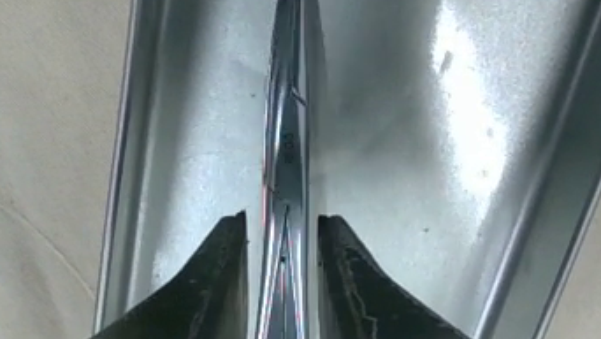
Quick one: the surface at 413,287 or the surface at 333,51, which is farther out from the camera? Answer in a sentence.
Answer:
Seen from the camera, of the surface at 333,51 and the surface at 413,287 the further one is the surface at 413,287.
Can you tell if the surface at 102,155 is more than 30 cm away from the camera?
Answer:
No.
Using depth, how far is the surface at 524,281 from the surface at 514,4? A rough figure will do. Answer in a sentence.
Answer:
The segment joining the surface at 524,281 and the surface at 514,4 has a length of 6 cm.
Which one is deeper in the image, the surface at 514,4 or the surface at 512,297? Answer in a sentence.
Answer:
Of the surface at 512,297 and the surface at 514,4, the one sitting further away is the surface at 512,297.
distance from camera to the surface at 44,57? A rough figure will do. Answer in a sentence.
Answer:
The distance between the camera and the surface at 44,57 comes out to 16 cm.
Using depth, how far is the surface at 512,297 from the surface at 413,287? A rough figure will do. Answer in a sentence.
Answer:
A straight line from the surface at 512,297 to the surface at 413,287 would be 2 cm long.
